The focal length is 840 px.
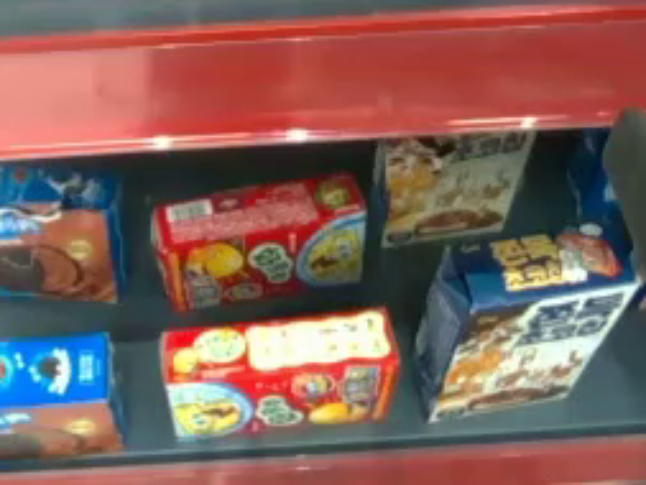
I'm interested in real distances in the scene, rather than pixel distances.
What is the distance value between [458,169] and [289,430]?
0.213 meters

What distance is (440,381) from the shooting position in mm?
551

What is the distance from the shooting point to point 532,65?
27.5 centimetres

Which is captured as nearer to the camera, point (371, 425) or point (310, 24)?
point (310, 24)

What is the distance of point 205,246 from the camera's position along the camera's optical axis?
58.4cm

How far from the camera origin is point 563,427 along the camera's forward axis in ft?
1.925

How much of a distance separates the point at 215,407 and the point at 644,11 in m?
0.370

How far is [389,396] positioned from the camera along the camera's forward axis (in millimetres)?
567

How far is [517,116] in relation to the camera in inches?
11.23

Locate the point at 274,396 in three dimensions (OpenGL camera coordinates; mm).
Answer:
(-32, -98, -549)

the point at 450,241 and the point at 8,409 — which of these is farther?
the point at 450,241

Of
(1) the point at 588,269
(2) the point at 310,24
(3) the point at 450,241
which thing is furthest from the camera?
(3) the point at 450,241

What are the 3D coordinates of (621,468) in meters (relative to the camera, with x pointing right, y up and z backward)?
(0.200, -0.152, -0.619)

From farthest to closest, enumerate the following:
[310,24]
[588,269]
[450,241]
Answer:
[450,241] > [588,269] > [310,24]

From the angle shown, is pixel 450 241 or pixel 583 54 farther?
pixel 450 241

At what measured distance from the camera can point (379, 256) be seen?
653 millimetres

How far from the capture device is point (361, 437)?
58.2 centimetres

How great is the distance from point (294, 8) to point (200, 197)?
360mm

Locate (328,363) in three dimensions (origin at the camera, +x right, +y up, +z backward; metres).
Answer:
(0.001, -0.074, -0.530)

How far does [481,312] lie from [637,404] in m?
0.175

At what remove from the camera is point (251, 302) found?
63.8 cm

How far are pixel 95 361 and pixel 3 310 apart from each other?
14.7 cm

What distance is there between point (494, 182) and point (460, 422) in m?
0.168
